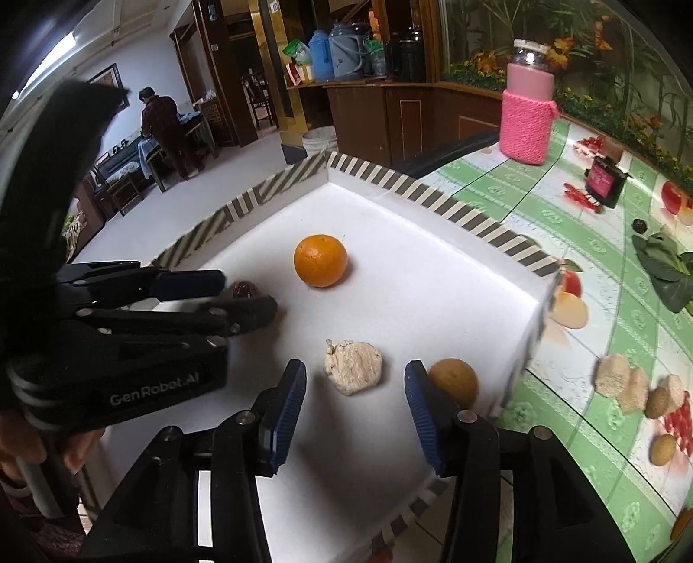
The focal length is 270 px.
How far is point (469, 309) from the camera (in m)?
0.158
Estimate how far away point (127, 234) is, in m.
2.058
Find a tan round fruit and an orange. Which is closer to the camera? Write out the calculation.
Tan round fruit: pixel (451, 374), depth ≈ 11.3 cm
Orange: pixel (321, 259), depth ≈ 15.8 cm
Comparison: 11.3 < 15.8
Closer: tan round fruit
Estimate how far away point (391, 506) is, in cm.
9.7
